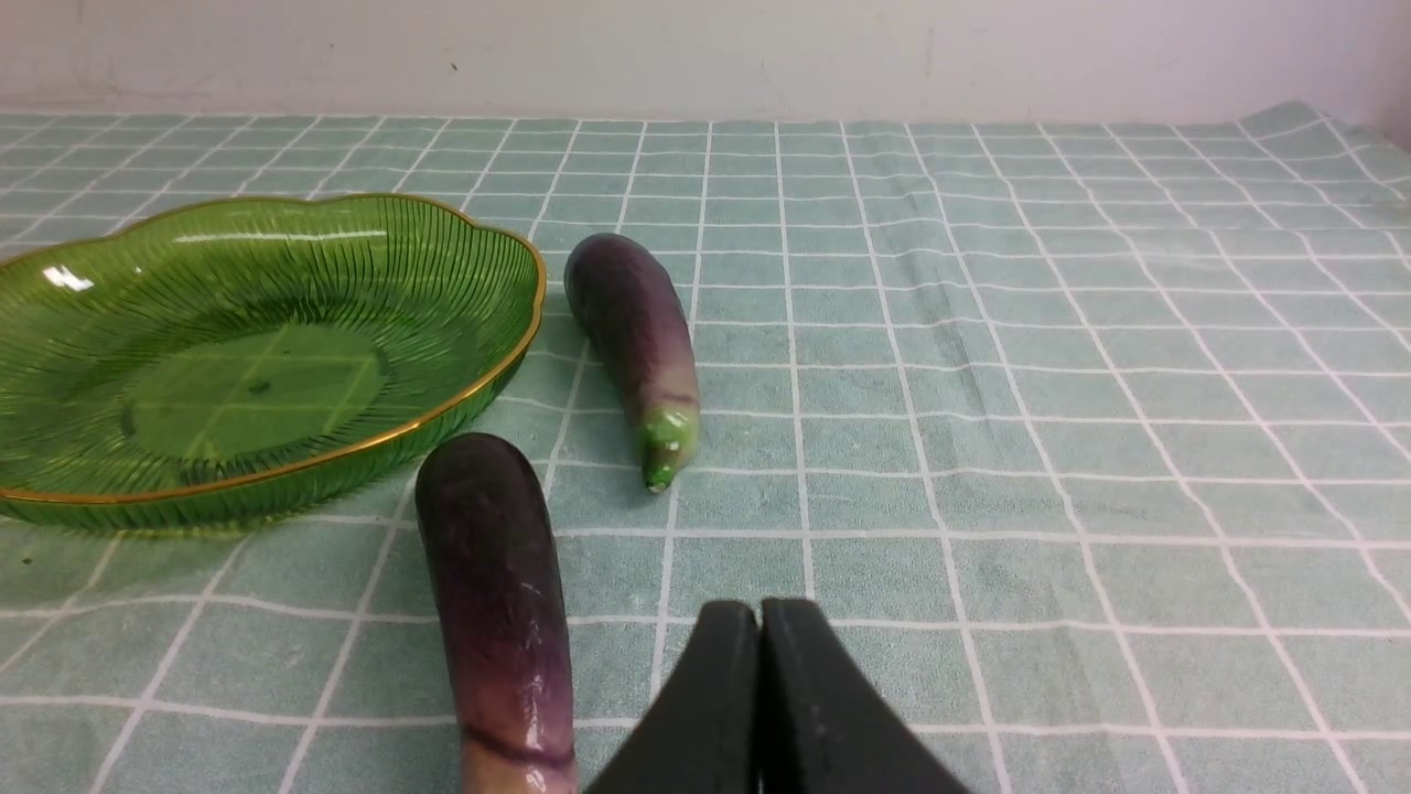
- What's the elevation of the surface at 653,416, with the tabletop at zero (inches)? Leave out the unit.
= 0.9
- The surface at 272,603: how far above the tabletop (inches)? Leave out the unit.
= 0.0
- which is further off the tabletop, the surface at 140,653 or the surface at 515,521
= surface at 515,521
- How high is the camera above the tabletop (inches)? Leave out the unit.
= 9.3
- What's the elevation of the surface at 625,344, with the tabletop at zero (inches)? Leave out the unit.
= 1.2
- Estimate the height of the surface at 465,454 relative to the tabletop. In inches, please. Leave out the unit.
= 1.6
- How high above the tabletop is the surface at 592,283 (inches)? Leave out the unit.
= 1.3
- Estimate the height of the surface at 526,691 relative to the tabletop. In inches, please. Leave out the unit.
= 1.1
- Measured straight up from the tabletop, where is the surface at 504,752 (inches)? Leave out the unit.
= 1.0
